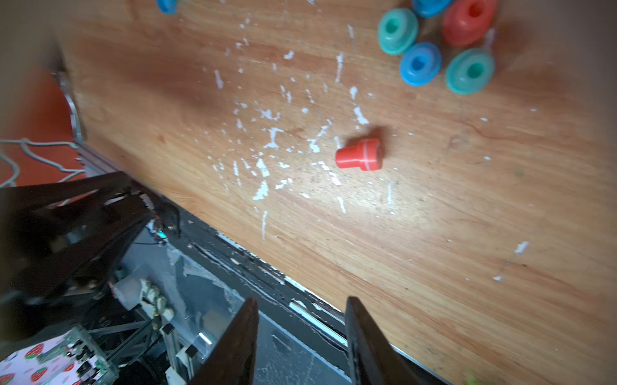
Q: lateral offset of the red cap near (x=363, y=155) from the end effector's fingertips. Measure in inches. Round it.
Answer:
2 in right
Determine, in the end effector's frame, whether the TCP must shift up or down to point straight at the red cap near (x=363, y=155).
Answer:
up
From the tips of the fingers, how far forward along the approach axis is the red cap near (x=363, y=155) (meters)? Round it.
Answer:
about 0.11 m
